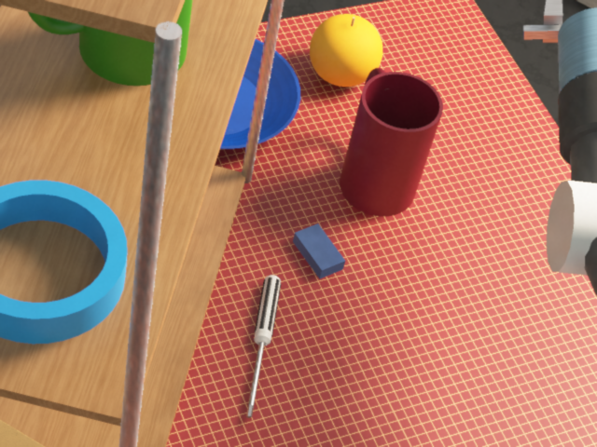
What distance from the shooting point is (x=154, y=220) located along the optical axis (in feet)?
1.949

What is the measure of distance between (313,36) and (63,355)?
61.9 cm

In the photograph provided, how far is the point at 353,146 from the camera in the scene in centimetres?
119.6

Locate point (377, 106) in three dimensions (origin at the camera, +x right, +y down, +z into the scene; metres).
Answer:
(0.069, -0.103, 1.214)

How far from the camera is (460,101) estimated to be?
1.338 m

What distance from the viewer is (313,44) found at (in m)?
1.297

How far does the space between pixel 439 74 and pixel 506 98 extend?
0.069 meters

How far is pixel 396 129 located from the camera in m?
1.145

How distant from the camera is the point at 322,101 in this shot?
1311 mm

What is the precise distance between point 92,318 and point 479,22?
0.766 meters

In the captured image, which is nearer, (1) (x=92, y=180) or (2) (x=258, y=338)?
(1) (x=92, y=180)

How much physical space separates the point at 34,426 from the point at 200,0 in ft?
1.138

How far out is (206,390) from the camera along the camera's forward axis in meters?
1.092

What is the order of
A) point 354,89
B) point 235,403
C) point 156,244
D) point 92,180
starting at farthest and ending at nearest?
point 354,89 > point 235,403 > point 92,180 > point 156,244

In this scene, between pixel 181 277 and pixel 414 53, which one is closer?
pixel 181 277

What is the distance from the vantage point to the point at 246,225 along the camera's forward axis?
3.946 feet

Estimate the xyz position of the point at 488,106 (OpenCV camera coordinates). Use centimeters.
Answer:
(18.4, -11.3, 133.9)
